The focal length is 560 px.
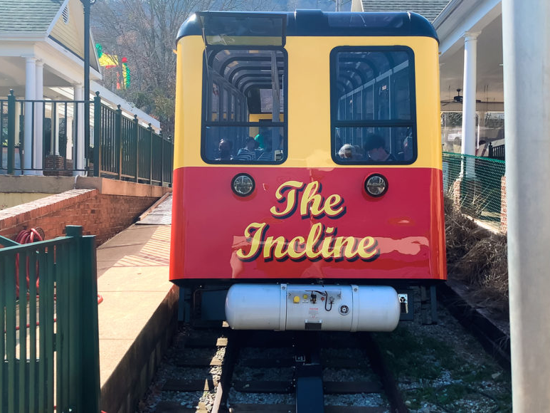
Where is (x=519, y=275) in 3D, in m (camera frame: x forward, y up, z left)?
(2.48, -0.31, -1.10)

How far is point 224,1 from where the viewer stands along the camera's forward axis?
3538 cm

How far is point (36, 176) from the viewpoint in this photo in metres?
8.40

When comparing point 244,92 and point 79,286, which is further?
point 244,92

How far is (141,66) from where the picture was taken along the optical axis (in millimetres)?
38785

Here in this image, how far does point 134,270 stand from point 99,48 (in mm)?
21722

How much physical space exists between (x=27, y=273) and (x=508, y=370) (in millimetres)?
3974

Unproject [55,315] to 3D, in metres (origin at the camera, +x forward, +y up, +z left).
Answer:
(3.05, -0.57, 1.15)

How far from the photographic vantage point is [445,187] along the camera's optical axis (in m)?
10.2

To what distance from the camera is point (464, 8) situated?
11.2 meters

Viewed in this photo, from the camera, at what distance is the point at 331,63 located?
4706mm

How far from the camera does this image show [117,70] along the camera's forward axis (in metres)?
40.5

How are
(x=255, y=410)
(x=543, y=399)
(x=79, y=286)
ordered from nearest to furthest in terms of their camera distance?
(x=543, y=399) → (x=79, y=286) → (x=255, y=410)

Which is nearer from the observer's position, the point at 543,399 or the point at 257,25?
the point at 543,399

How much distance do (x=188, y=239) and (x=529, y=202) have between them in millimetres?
2847

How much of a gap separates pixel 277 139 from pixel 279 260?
3.32 ft

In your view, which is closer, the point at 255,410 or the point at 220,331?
the point at 255,410

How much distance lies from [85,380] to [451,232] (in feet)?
18.9

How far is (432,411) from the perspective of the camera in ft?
14.0

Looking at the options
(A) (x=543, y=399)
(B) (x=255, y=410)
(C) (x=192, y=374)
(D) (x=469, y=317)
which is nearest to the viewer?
(A) (x=543, y=399)

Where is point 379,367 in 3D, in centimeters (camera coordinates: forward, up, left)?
(489, -141, -92)

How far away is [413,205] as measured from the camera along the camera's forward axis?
4587 mm

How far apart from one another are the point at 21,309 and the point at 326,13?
340 centimetres
